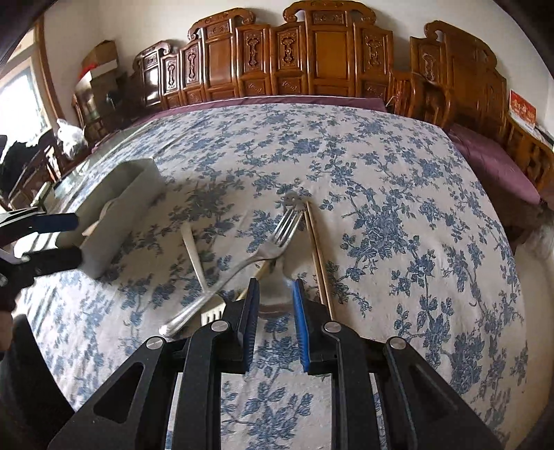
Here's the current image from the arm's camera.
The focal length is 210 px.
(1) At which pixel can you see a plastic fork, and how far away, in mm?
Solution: [194, 255], 211 mm
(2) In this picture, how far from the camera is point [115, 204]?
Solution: 221 mm
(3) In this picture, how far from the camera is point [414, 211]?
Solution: 225 mm
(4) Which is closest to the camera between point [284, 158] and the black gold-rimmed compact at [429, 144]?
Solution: I'd need a view that shows the black gold-rimmed compact, and this one doesn't.
